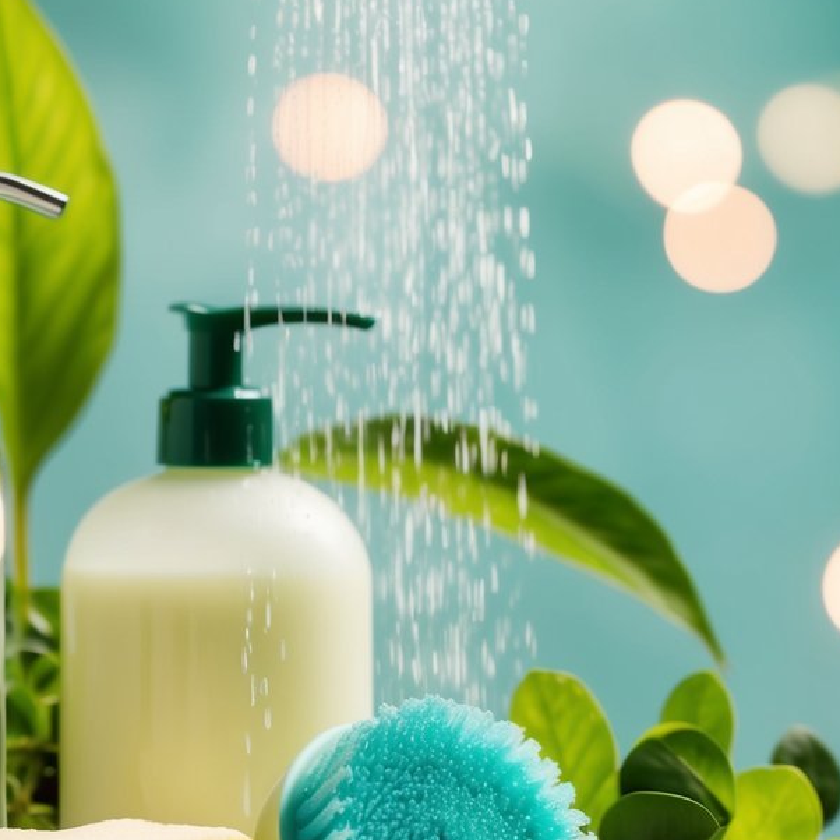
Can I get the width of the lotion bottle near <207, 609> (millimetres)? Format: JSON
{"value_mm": 75}

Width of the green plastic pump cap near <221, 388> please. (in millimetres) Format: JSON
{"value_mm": 46}

